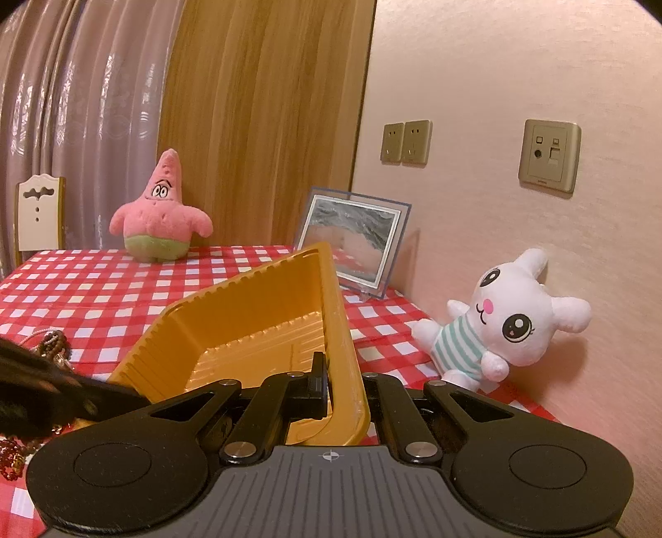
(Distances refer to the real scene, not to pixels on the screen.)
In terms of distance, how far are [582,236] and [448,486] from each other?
341 mm

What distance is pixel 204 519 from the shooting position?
0.034 metres

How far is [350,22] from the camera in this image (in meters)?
0.604

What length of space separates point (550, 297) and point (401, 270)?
1.184 ft

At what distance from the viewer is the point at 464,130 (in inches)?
16.18

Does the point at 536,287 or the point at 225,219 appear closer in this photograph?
the point at 536,287

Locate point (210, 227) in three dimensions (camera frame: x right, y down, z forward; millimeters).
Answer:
(-259, -126, 619)

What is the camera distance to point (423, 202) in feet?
1.745

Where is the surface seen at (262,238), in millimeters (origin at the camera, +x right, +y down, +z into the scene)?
(-176, -121, 772)

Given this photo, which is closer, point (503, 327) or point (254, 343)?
point (503, 327)

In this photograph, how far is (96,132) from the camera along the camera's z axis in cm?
105.8

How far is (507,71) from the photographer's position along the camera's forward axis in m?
0.305

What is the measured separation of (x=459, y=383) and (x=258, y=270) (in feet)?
0.771

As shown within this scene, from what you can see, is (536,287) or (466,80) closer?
(536,287)

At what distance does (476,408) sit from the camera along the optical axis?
71 millimetres

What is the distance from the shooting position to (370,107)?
0.686m

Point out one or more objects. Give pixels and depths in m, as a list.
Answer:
- wall plate [549,155]: 0.275 m
- small crosshair sign [330,456]: 0.054 m

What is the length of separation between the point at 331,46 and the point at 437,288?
2.157 ft
